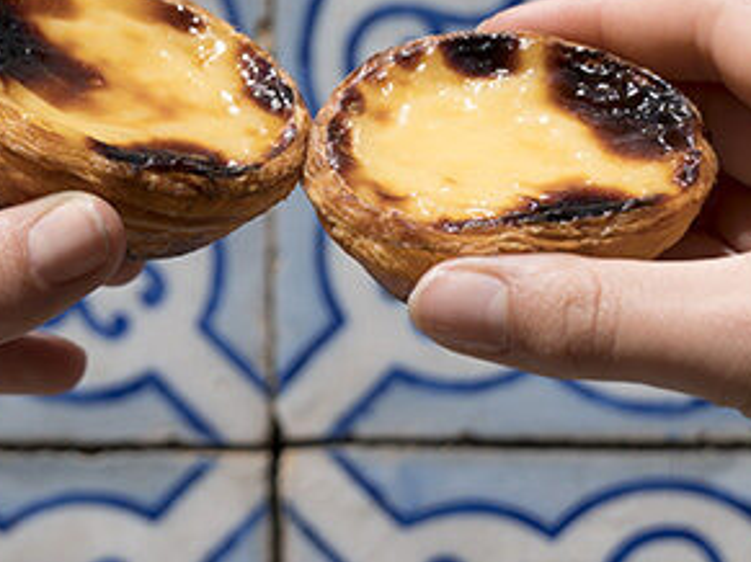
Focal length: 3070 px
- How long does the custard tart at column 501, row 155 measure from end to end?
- It's about 0.076 m long.
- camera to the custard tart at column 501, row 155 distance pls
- Depth: 0.583 m.
